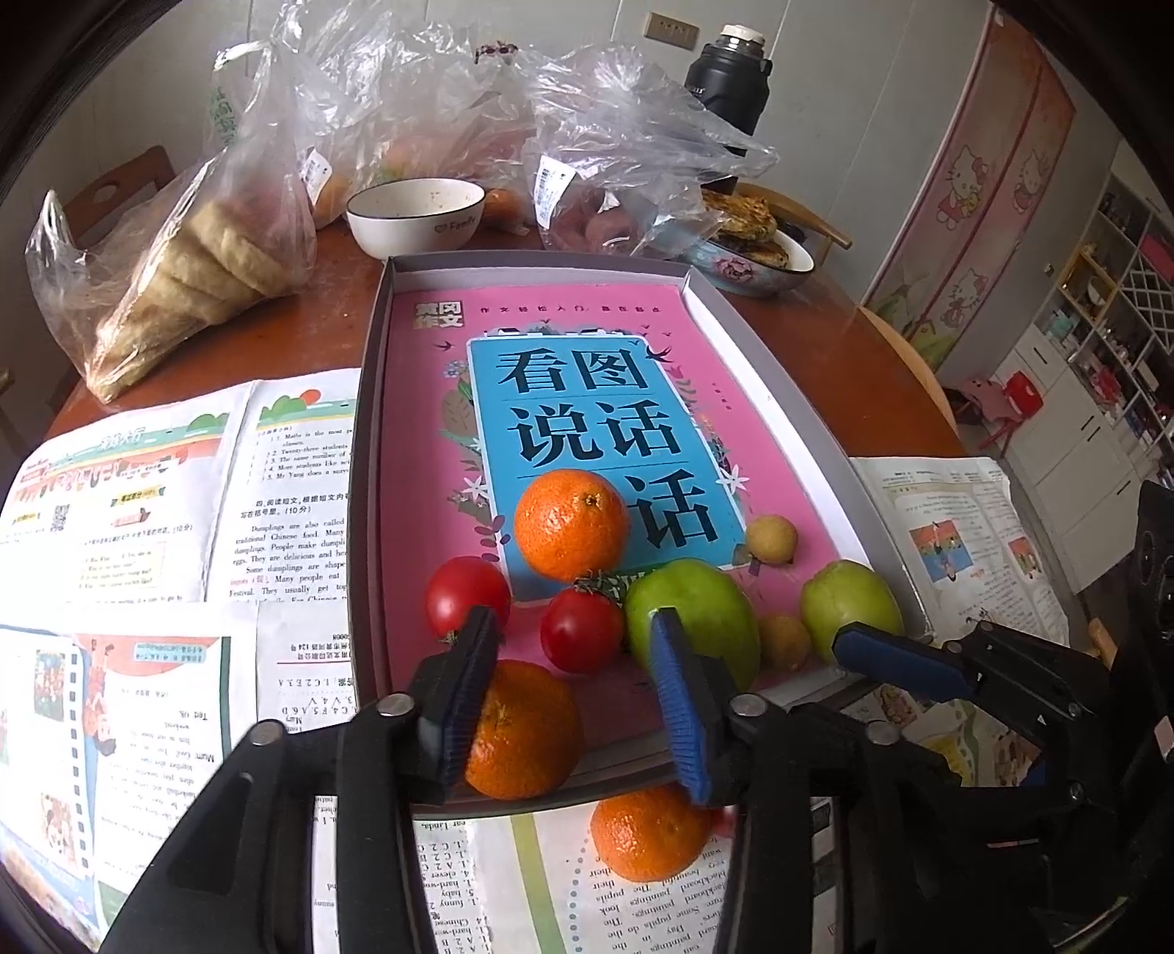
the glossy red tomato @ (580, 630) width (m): 0.027
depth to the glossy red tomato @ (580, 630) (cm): 13.8
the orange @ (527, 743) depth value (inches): 4.1
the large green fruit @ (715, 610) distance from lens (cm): 13.6
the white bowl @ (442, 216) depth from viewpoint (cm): 26.7
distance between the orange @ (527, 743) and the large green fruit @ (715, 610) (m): 0.070
